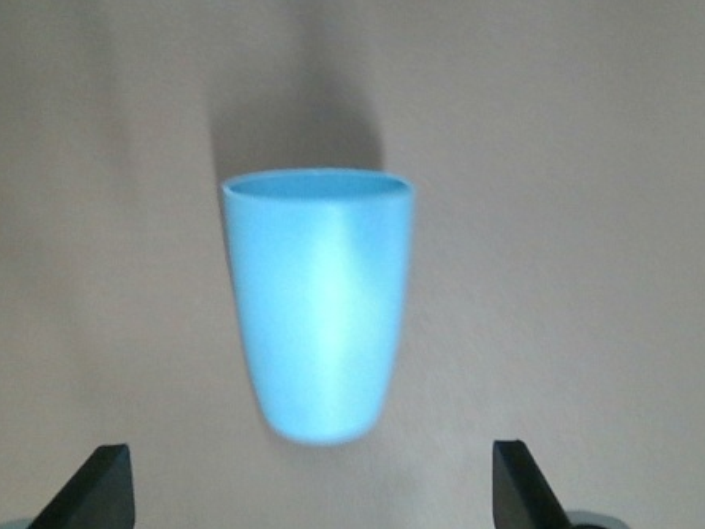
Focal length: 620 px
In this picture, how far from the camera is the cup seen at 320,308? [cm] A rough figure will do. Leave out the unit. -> 23
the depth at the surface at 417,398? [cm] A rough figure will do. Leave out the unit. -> 31
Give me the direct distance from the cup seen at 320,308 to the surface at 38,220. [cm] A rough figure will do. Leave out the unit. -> 15
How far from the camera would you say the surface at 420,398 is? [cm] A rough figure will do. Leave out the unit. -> 31
